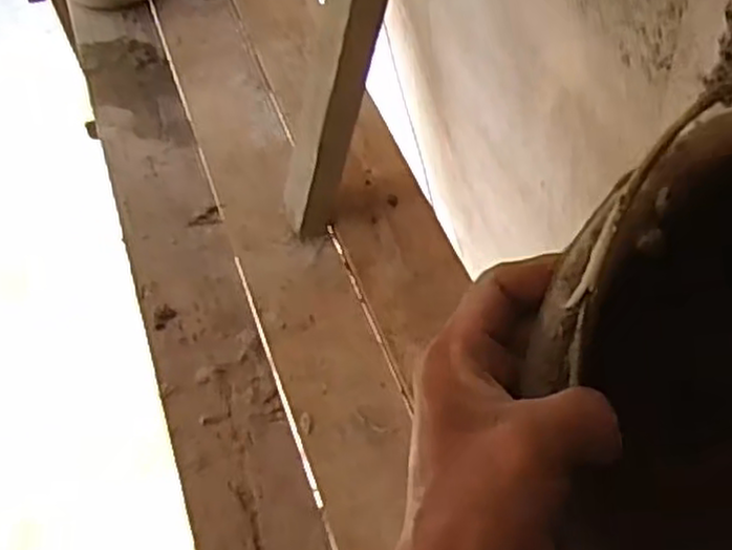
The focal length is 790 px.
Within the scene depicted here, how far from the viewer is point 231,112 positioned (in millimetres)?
1128

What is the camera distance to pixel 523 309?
0.954 ft

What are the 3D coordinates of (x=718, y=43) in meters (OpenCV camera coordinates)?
(0.364, -0.237, 0.788)

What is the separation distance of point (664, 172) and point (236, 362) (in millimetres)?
649

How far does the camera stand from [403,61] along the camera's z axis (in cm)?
196.6

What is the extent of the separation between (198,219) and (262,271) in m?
0.121

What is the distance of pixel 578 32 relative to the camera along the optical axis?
112.0 centimetres

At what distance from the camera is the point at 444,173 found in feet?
6.955

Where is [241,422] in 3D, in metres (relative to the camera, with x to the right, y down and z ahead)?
(-0.121, 0.152, 0.820)

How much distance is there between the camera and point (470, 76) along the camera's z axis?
167.7cm

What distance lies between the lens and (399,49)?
76.85 inches

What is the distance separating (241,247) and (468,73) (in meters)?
0.882

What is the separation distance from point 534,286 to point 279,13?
100.4 centimetres

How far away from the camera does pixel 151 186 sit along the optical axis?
3.420 feet

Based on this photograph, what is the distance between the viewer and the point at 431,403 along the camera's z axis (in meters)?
0.278

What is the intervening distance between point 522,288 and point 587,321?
0.031 m

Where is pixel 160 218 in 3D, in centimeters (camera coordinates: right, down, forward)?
(-23.9, -6.3, 100.5)
